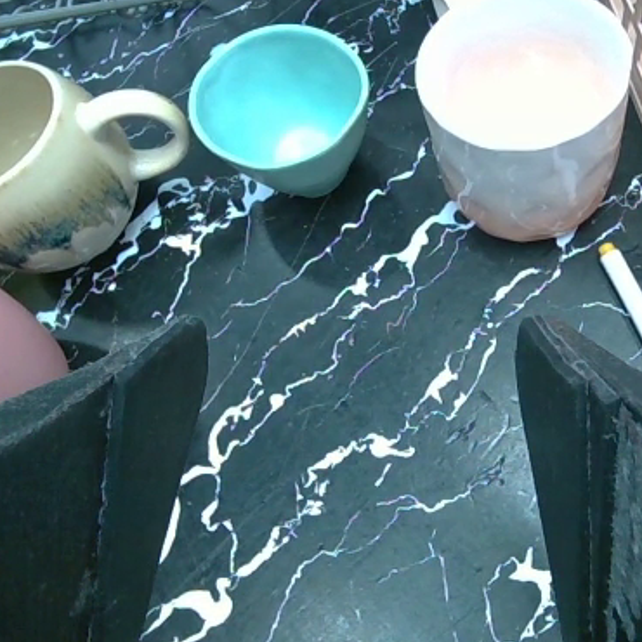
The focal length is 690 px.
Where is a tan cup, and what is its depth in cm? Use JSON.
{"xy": [21, 165], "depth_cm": 30.8}
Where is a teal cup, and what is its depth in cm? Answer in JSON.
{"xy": [280, 92], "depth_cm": 37.8}
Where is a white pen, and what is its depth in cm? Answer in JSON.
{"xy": [618, 271], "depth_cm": 31.5}
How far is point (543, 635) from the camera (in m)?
0.263
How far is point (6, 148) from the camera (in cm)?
36.7
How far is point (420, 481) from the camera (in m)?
0.298
